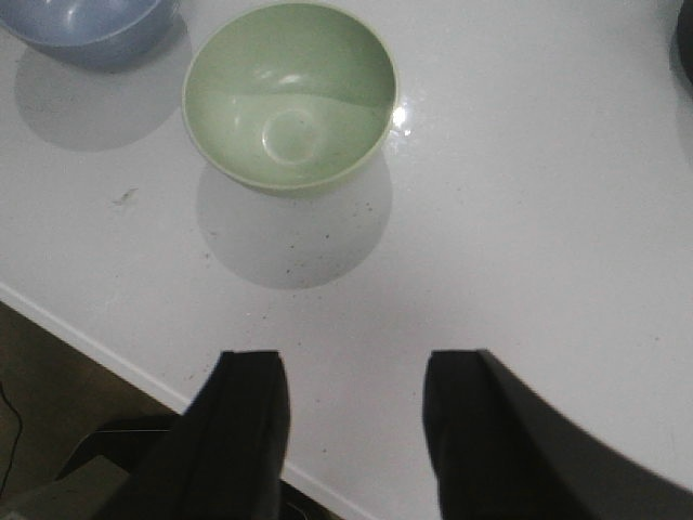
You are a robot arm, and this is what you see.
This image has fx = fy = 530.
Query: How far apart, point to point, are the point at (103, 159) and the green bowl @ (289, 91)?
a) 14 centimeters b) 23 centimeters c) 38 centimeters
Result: a)
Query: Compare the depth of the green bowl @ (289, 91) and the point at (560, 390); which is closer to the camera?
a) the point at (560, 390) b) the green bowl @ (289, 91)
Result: a)
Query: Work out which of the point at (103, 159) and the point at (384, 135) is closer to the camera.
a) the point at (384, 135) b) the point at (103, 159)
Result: a)
